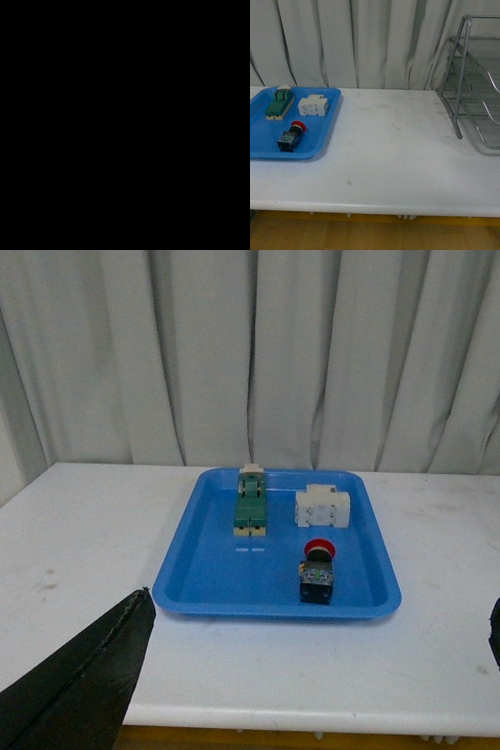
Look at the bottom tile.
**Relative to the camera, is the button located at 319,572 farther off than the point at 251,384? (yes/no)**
no

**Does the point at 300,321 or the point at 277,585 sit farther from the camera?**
point at 300,321

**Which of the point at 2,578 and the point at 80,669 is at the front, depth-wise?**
point at 80,669

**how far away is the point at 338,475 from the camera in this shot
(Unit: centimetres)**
66.2

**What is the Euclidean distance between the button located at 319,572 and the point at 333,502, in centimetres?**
14.7

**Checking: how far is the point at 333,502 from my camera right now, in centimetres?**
57.1

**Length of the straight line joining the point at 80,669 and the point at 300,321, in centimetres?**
60.6

